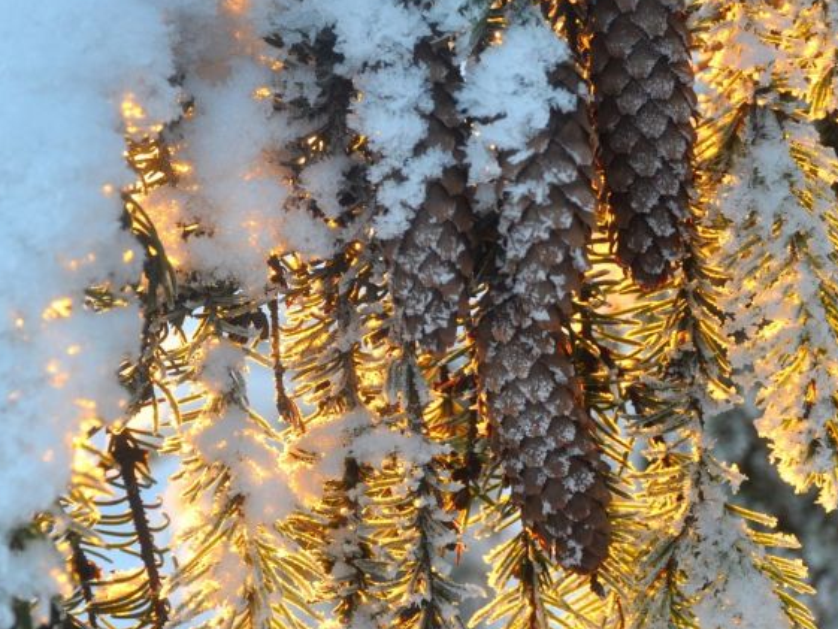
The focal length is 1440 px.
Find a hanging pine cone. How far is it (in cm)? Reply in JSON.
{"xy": [542, 341], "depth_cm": 34.6}
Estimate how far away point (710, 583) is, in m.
0.387
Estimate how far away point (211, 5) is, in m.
0.377
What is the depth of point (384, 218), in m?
0.350
